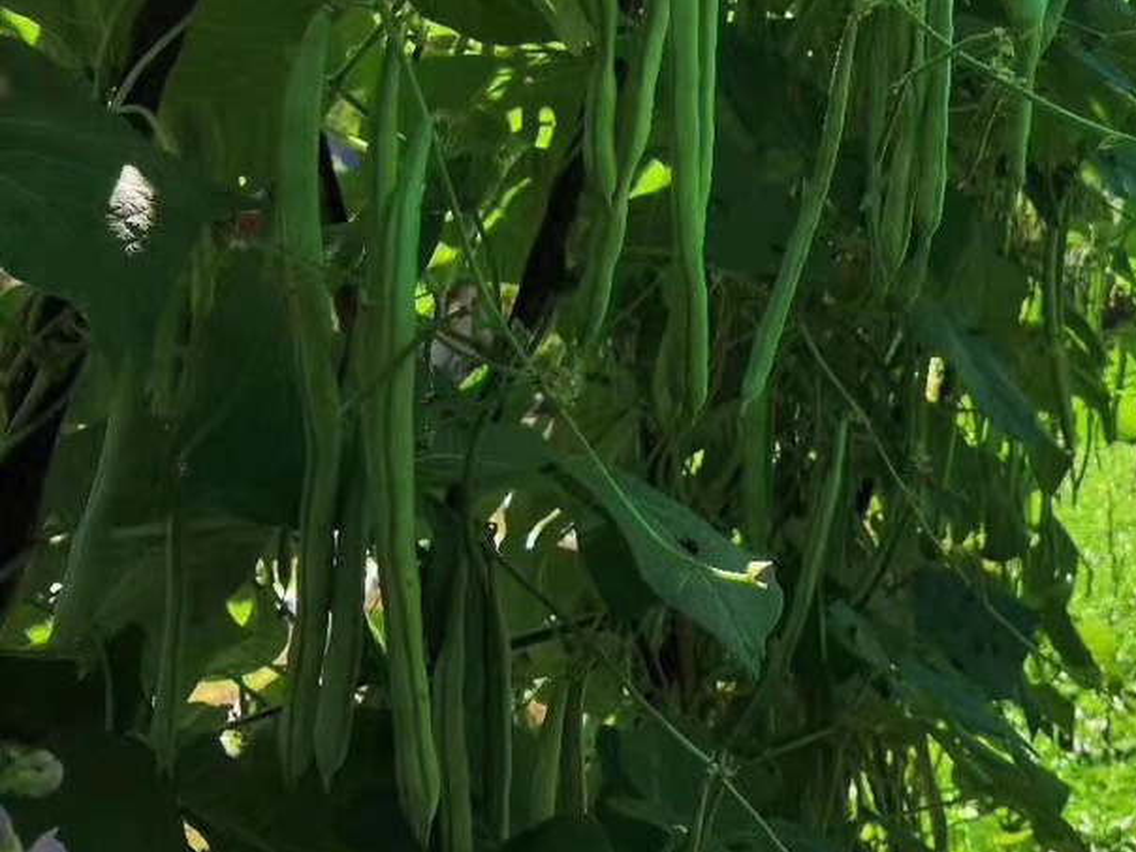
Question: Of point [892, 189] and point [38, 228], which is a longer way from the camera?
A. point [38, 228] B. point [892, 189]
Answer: B. point [892, 189]

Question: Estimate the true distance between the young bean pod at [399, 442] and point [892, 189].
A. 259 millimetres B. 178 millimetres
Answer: B. 178 millimetres

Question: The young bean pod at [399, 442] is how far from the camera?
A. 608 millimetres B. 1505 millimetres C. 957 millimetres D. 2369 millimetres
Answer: A. 608 millimetres

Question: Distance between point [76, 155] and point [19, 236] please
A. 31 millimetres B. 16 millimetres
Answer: A. 31 millimetres

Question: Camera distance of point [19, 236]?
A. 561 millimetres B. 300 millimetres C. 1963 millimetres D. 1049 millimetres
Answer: A. 561 millimetres

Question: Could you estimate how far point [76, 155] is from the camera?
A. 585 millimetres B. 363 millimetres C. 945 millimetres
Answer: A. 585 millimetres

